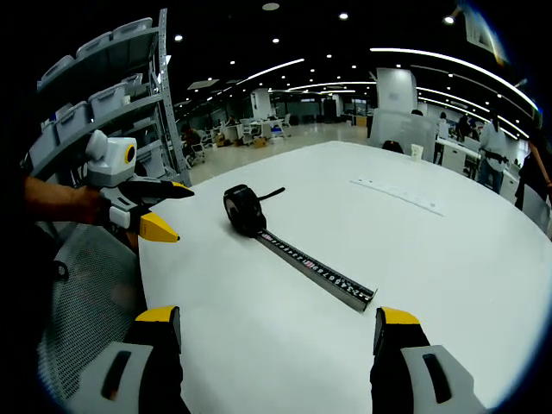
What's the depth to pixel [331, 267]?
It's 0.257 m away.
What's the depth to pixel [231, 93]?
It's 4.888 m away.
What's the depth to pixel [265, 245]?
It's 0.315 m away.
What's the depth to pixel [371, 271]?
It's 0.238 m away.
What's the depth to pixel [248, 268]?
It's 0.275 m away.
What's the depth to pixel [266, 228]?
It's 0.347 m away.
